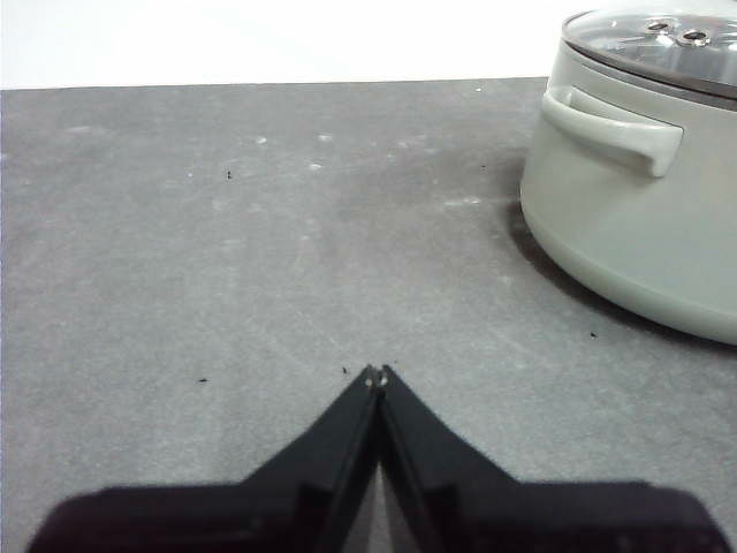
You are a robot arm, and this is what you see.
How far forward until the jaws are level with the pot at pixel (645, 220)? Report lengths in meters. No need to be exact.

0.14 m

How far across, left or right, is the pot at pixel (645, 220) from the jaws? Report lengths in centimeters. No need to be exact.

right by 14 cm

